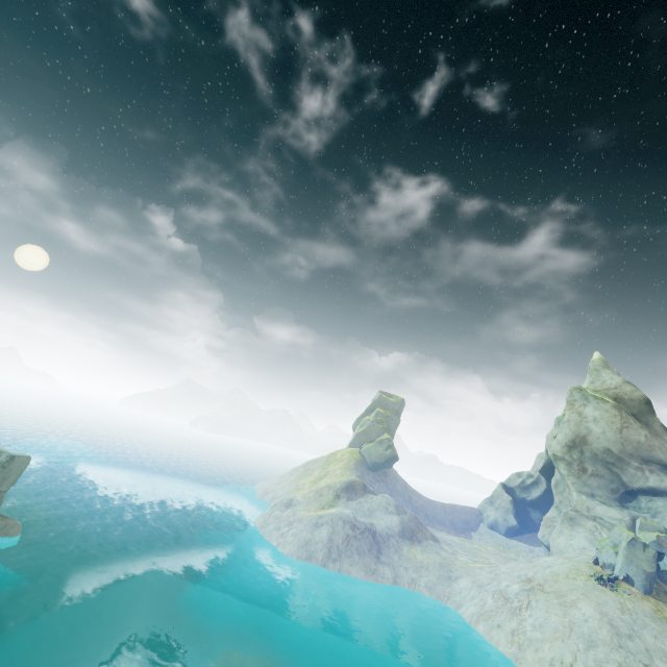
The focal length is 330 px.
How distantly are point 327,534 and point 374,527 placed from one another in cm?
655

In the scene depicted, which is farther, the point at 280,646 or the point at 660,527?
the point at 660,527

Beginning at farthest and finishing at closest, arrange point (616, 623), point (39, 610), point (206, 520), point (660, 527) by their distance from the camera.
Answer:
1. point (206, 520)
2. point (660, 527)
3. point (39, 610)
4. point (616, 623)

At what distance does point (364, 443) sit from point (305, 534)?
1248 inches

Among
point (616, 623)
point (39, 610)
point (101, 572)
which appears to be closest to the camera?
point (616, 623)

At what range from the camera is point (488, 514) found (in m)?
57.1

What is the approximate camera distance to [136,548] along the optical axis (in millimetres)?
39969

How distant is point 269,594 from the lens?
1246 inches

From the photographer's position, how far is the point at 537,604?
28.3 m

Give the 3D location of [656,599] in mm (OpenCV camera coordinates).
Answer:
(26431, 21820, 27328)

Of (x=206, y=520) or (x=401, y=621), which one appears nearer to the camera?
(x=401, y=621)

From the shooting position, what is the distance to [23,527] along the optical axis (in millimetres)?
46094

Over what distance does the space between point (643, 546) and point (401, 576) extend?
22430mm

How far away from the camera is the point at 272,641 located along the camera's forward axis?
2789 cm

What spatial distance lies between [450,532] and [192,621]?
43856mm

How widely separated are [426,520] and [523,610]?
31415mm

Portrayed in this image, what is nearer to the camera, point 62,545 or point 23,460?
point 23,460

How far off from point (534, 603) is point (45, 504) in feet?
251

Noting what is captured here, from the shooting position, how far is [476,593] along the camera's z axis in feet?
107

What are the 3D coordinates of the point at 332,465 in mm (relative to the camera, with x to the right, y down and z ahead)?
(-100, 25325, 64062)

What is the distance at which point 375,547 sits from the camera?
38.6 m

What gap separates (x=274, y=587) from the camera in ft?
106

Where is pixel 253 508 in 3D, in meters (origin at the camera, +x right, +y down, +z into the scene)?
(-14.13, 30.93, 59.09)
